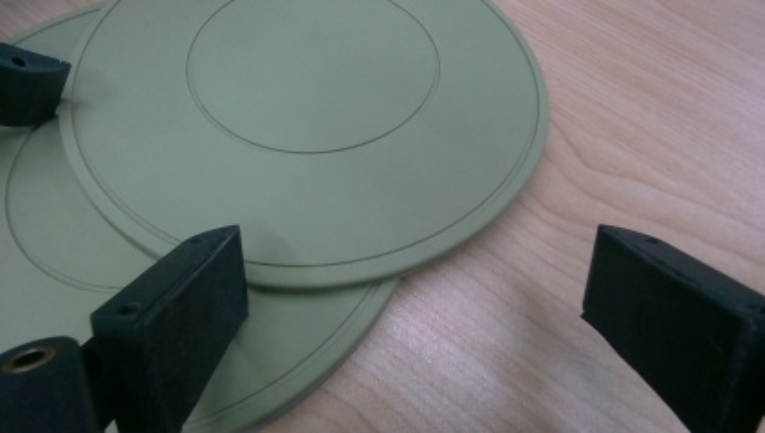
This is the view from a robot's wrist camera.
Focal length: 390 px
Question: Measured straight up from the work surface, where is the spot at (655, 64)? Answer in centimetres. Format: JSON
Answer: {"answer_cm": 0.0}

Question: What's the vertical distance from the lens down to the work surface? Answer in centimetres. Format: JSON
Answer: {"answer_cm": 11.2}

